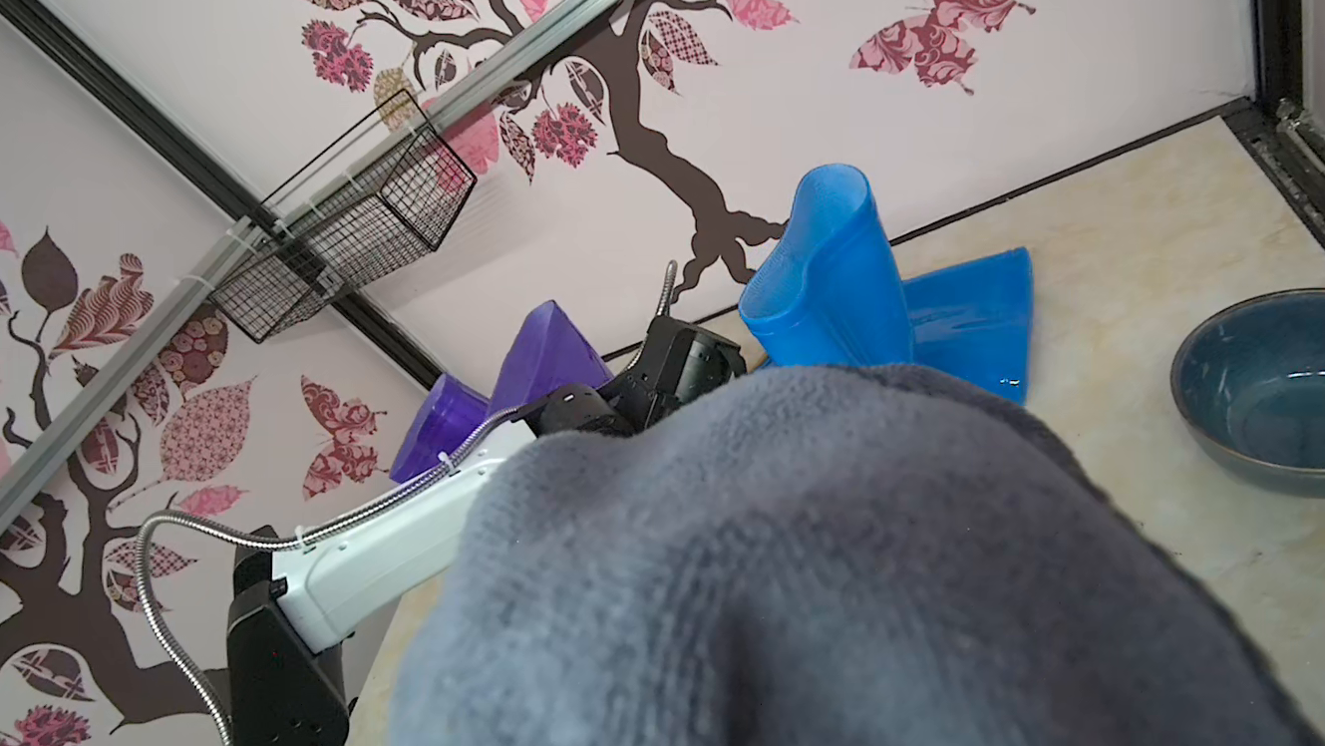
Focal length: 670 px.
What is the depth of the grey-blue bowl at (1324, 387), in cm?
44.3
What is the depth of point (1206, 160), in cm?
66.9
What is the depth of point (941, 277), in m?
0.73
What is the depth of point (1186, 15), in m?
0.70
